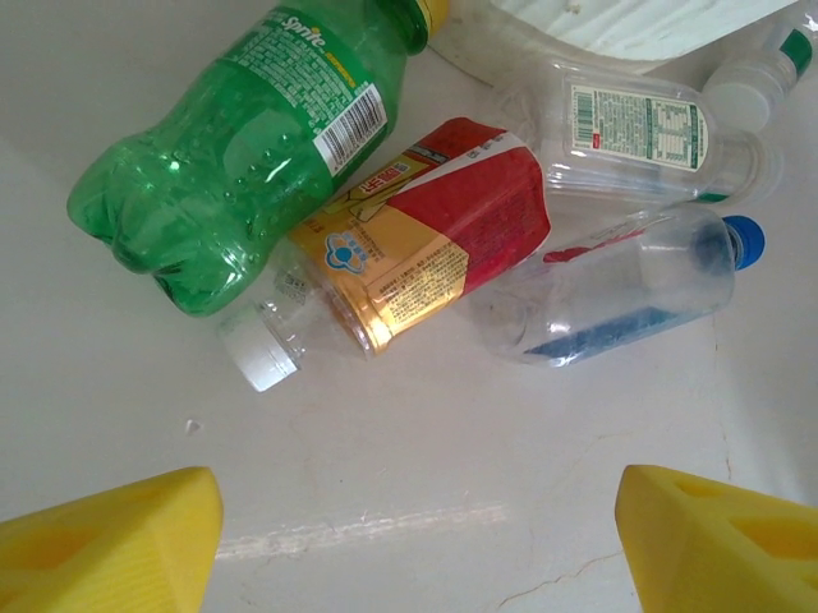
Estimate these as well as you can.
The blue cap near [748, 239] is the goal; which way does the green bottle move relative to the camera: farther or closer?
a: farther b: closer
a
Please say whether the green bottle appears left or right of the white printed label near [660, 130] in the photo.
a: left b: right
a
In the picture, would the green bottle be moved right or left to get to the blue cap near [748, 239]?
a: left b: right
b
